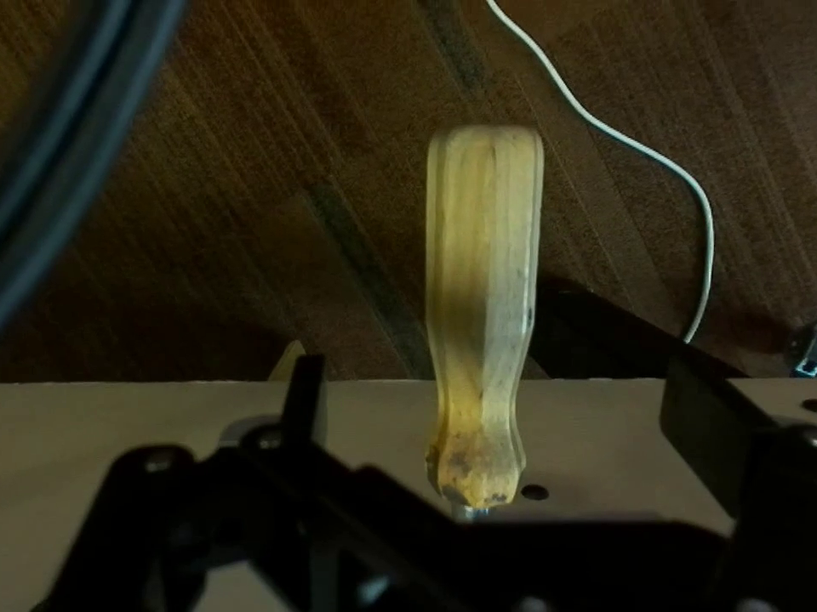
* **object length the wooden handle at <484, 181>:** 122 mm
* **the wooden handle at <484, 181>_width:** 34 mm
* **the wooden handle at <484, 181> distance from viewpoint:** 184 mm
